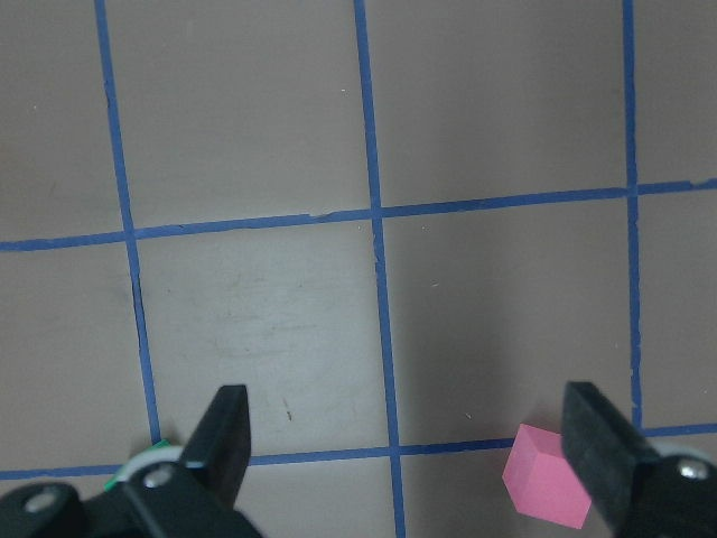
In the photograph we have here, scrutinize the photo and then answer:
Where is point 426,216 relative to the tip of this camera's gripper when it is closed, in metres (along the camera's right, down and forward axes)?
(0.044, -0.086, 0.332)

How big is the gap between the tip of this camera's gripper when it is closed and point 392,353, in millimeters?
352

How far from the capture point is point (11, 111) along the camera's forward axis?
48.8cm

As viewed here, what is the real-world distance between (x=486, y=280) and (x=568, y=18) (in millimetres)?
247

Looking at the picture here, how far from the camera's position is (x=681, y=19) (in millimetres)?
465

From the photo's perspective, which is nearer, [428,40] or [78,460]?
[428,40]

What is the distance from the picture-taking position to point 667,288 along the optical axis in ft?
1.620

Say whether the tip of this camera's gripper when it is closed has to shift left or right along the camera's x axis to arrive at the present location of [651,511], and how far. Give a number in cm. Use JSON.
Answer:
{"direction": "right", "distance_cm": 3.4}

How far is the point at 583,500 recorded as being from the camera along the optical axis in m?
0.448

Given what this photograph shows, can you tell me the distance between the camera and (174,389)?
0.517 metres

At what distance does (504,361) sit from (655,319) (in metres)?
0.148

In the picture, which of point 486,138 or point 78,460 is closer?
point 486,138

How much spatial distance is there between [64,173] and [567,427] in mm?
508

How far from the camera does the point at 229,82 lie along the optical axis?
481mm

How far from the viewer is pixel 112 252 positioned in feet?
1.648

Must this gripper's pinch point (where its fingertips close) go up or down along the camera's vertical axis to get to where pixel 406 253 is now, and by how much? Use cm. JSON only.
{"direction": "up", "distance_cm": 5.1}

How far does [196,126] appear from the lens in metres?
0.486

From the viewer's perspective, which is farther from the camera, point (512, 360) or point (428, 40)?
point (512, 360)

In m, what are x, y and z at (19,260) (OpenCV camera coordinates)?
(-0.337, -0.006, 0.505)

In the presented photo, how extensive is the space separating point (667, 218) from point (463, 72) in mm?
232

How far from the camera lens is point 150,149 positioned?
490 millimetres

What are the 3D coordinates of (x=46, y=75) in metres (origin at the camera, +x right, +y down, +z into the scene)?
(-0.298, -0.178, 0.484)

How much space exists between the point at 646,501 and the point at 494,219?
416 millimetres

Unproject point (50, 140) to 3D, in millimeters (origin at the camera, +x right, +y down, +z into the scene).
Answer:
(-298, -119, 491)
